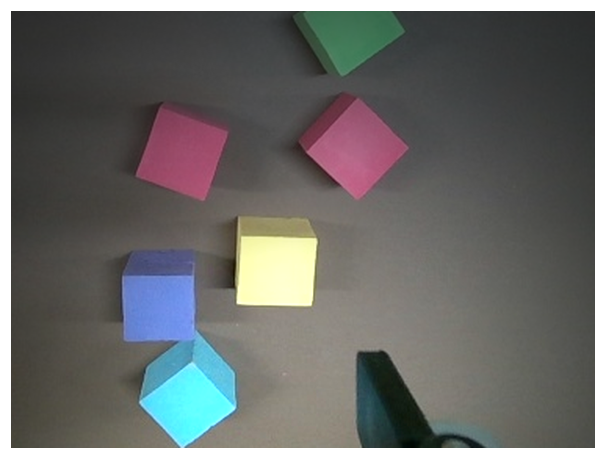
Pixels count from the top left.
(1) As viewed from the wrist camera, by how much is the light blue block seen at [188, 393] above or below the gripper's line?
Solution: 196mm down
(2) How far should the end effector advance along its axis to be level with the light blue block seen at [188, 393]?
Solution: 330mm
